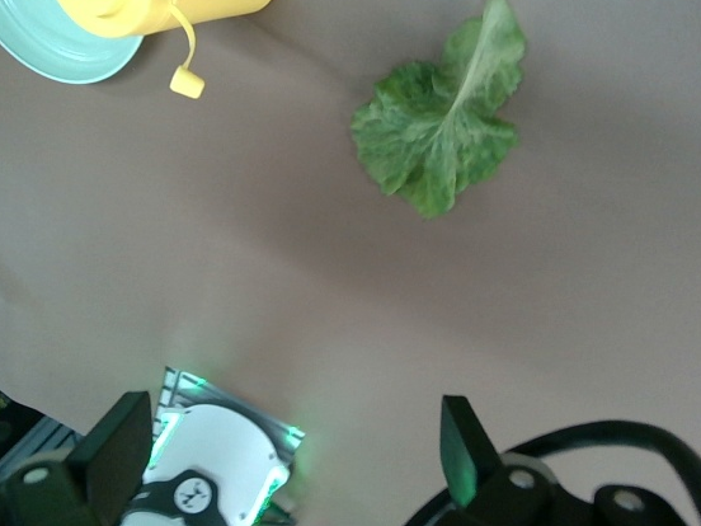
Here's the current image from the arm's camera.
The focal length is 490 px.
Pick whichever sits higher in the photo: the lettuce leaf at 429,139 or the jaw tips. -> The lettuce leaf at 429,139.
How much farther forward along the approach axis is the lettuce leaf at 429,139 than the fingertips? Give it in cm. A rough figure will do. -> 23 cm forward.
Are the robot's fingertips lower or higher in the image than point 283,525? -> Higher.
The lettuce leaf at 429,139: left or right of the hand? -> Right.
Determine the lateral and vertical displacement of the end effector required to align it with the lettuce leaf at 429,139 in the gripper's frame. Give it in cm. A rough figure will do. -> 9 cm right and 10 cm up.
